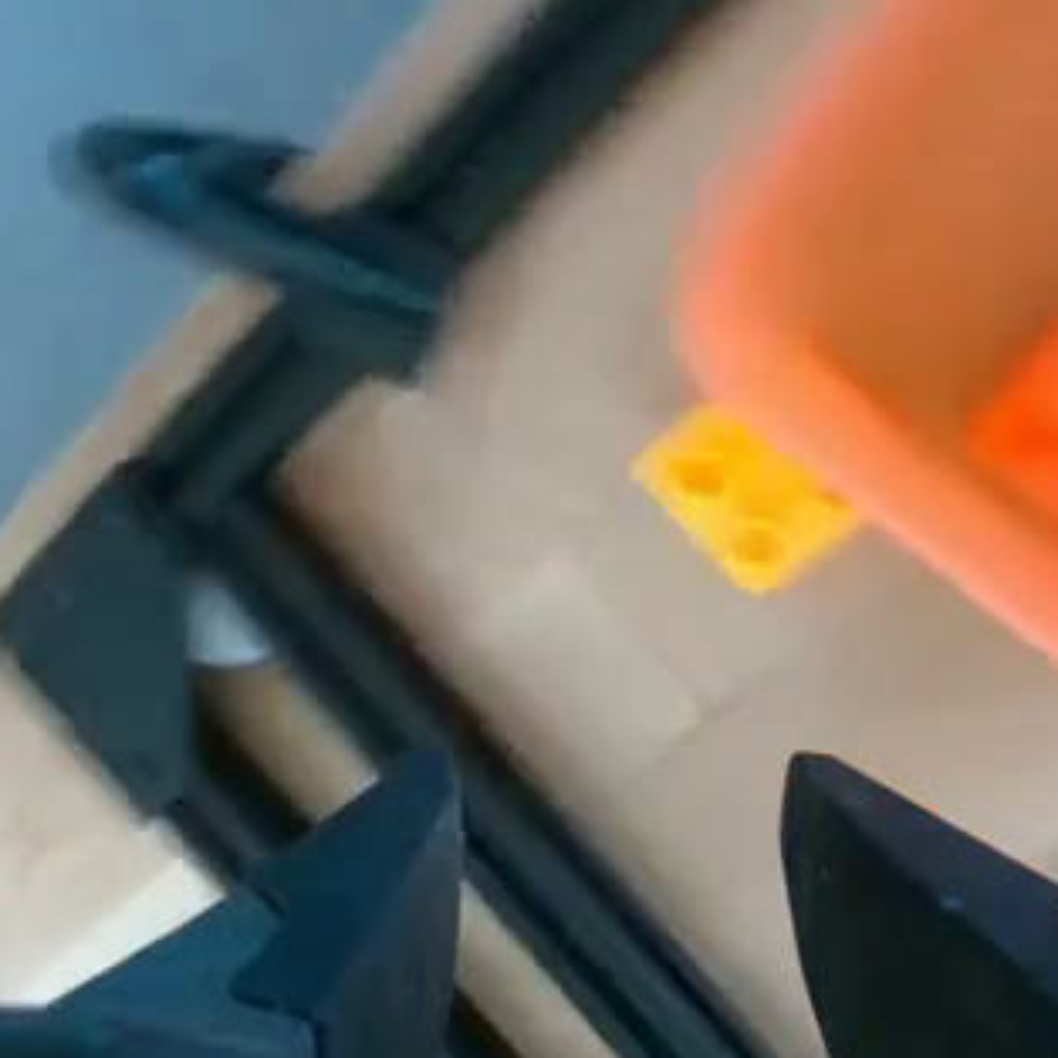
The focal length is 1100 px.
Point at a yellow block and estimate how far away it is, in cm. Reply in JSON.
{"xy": [745, 498], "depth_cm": 19.5}
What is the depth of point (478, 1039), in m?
0.263
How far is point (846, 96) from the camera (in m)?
0.183
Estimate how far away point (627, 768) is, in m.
0.238
